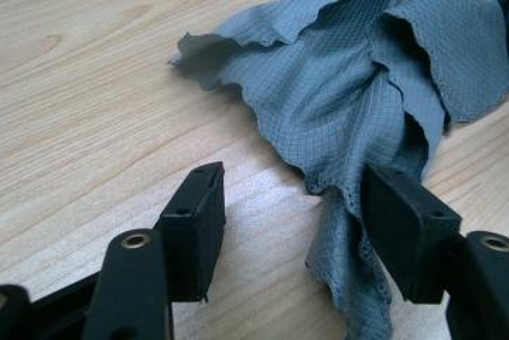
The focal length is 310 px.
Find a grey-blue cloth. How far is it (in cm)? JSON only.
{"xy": [361, 74], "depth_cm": 11.4}
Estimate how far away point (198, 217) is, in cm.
6.9
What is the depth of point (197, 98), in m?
0.139
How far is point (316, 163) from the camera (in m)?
0.102
